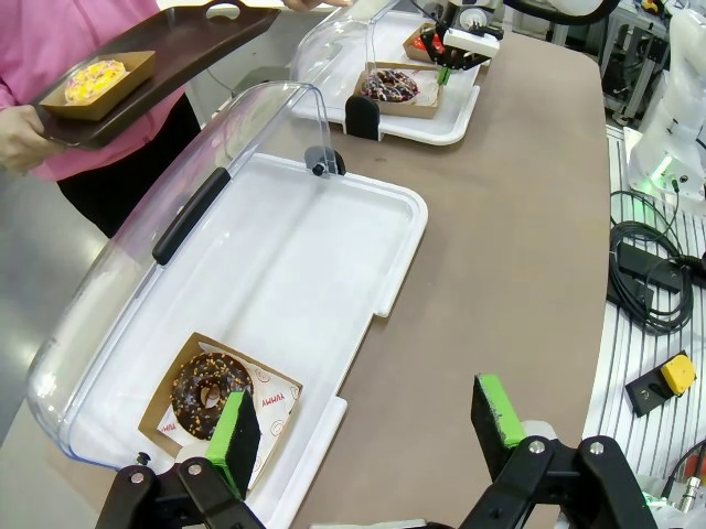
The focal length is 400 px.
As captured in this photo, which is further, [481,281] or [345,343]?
[481,281]

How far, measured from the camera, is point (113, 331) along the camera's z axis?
25.1 centimetres

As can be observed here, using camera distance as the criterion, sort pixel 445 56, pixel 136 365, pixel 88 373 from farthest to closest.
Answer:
pixel 445 56, pixel 136 365, pixel 88 373

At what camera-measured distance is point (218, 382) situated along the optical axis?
384mm

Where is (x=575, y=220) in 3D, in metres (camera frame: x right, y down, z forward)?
(0.315, -0.069, 0.501)

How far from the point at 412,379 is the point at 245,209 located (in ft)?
1.046

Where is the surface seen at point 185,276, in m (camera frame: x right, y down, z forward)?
(-0.216, 0.008, 0.490)

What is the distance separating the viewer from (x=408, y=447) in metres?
0.371

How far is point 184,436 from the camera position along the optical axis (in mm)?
379

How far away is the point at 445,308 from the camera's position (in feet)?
1.473

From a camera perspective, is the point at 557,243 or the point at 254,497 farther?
the point at 557,243

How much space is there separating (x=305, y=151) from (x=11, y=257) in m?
2.249

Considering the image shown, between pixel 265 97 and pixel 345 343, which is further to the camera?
pixel 345 343

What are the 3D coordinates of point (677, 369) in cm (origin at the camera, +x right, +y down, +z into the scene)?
(52.0, 15.9, 47.1)

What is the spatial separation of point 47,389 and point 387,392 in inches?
12.67

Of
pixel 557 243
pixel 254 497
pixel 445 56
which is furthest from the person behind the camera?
pixel 445 56

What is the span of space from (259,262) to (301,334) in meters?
0.114

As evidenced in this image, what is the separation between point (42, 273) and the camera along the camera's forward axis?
5.290 ft

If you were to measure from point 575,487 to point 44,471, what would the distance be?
0.576 metres

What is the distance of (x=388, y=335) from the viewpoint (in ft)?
1.429

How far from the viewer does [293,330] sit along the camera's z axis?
441mm

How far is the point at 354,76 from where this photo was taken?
67.9 centimetres

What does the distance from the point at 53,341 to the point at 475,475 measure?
0.410 meters
